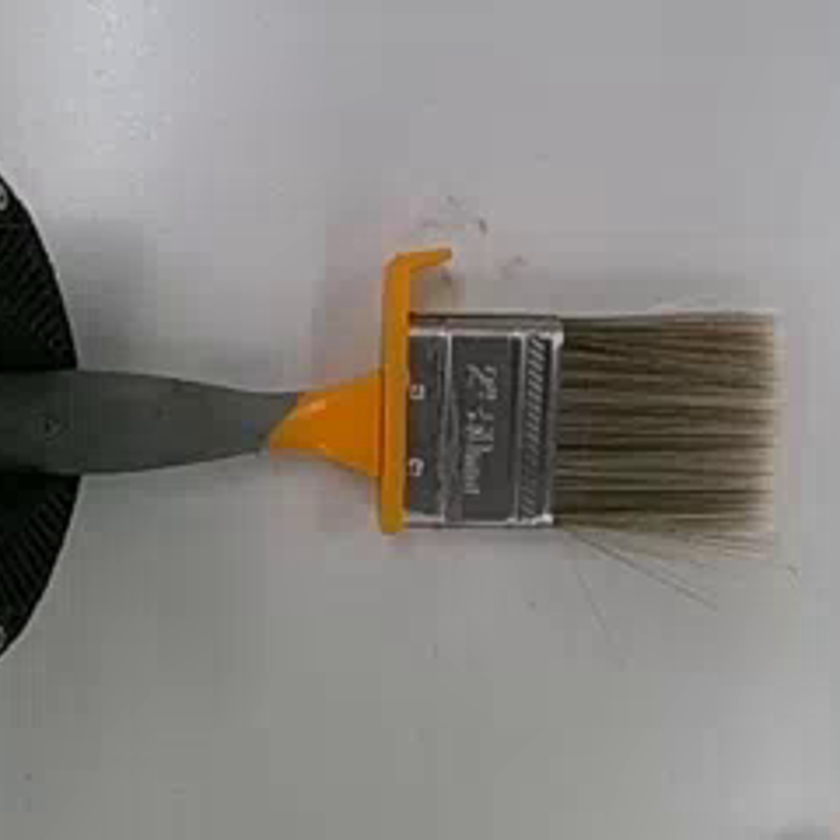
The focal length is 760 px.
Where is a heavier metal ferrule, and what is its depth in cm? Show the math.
Pixel: (484, 421)
Endpoints: (482, 528), (487, 318)
Span in pixels = √((487 - 482)² + (528 - 318)²) = 210 px
Actual span ≈ 4.7 cm
Distance = focal length × actual span / span in pixels = 760 × 4.7 / 210 = 17.0 cm
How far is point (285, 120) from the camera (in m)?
0.179
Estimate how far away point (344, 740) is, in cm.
19.6
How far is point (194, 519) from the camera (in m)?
0.189
